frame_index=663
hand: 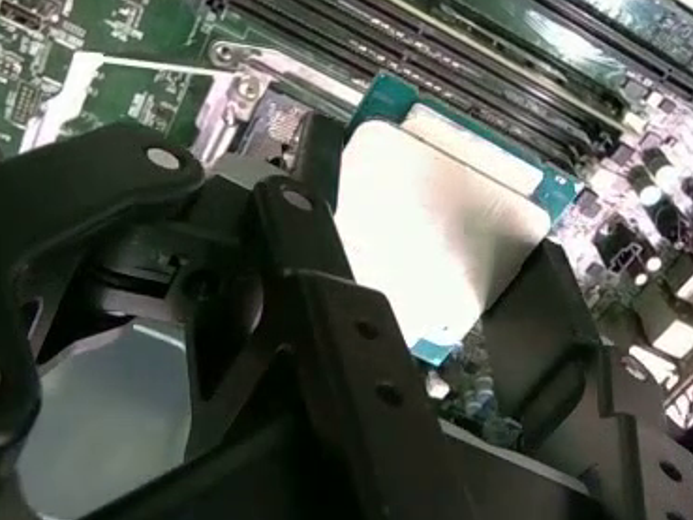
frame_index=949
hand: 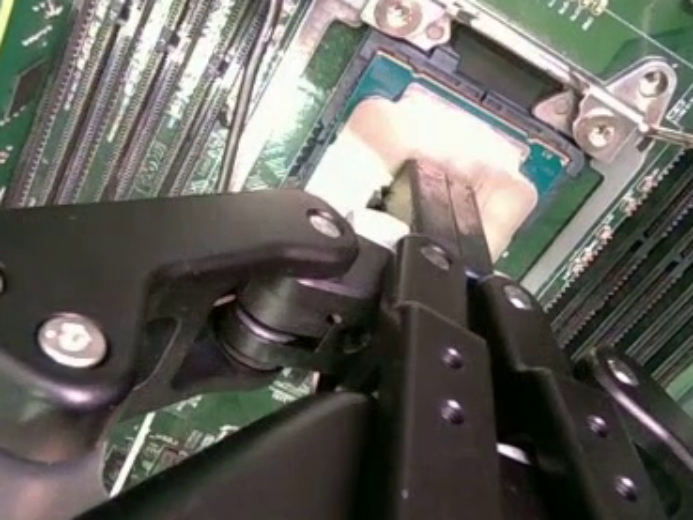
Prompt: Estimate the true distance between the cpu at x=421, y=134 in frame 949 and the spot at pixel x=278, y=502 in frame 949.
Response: 9.4 centimetres

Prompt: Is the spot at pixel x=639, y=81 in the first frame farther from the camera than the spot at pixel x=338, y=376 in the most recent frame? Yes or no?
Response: Yes

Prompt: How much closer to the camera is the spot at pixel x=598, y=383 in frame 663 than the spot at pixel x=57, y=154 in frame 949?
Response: 4.5 centimetres

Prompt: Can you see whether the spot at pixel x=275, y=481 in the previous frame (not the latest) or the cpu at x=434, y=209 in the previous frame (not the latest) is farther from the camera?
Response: The cpu at x=434, y=209 in the previous frame (not the latest)

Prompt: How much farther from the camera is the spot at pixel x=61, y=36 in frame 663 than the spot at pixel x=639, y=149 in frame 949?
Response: 10.2 centimetres

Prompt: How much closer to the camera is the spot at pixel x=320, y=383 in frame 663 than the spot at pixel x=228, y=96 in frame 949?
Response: 7.3 centimetres

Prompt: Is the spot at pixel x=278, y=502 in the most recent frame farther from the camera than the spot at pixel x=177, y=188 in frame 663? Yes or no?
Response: No

